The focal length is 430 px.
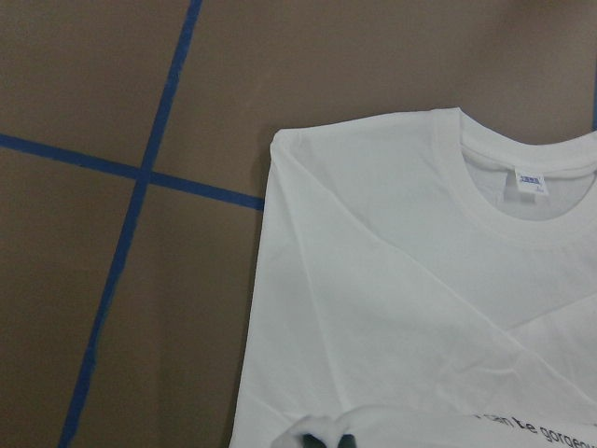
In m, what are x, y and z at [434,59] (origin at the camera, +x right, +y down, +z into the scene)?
(0.128, -0.158, 0.411)

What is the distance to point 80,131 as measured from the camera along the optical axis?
0.351m

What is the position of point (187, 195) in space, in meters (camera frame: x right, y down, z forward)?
(-0.091, -0.025, 0.354)

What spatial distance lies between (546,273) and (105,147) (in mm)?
393

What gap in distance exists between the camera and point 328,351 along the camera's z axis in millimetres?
347

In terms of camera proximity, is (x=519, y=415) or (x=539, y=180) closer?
(x=519, y=415)

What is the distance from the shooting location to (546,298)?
15.02 inches

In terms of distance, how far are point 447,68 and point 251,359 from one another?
31.8 cm

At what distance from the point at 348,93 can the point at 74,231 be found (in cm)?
25.7

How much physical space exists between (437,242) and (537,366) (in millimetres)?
135

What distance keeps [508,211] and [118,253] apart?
337mm

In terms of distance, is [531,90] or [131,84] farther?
[531,90]

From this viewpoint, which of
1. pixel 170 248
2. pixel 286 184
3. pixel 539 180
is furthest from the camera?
pixel 539 180

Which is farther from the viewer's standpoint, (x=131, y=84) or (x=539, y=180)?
(x=539, y=180)

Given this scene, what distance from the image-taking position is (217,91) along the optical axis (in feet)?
1.227

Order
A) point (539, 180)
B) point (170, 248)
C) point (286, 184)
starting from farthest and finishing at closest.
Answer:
1. point (539, 180)
2. point (286, 184)
3. point (170, 248)

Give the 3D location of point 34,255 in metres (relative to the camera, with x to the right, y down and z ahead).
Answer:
(-0.201, 0.022, 0.329)

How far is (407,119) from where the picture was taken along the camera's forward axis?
394mm

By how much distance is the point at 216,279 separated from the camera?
1.136 feet

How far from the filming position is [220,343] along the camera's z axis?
13.38 inches

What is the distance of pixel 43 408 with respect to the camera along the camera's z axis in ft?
1.028

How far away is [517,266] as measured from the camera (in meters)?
0.384

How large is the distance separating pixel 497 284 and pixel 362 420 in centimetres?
23.5
